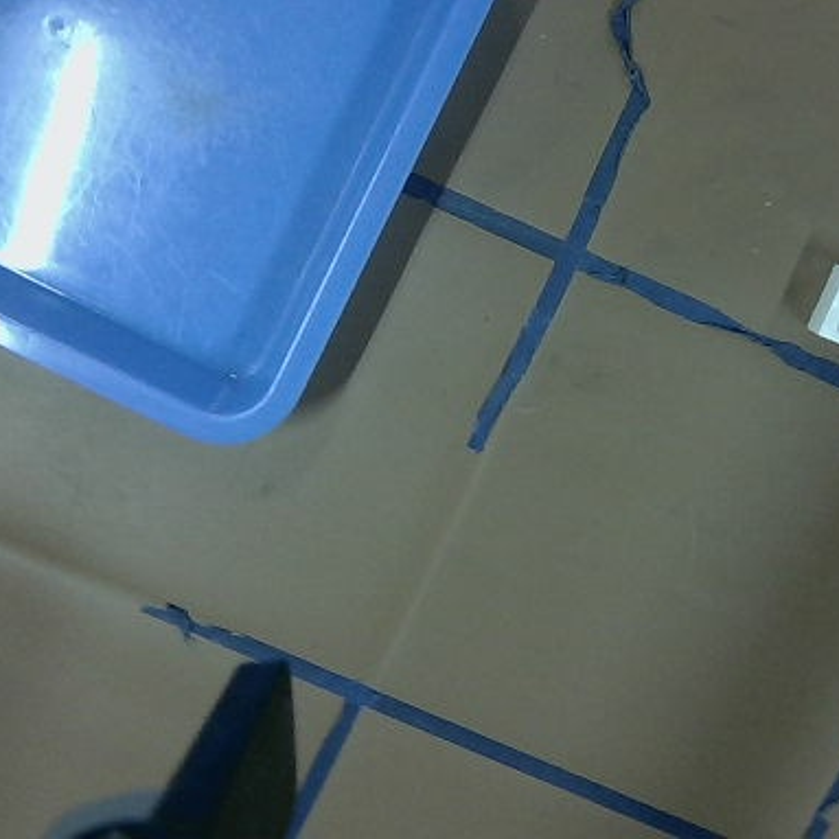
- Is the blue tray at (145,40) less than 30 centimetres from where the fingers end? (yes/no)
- no
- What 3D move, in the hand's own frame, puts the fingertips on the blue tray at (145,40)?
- left 17.9 centimetres, then up 15.1 centimetres, then forward 30.2 centimetres
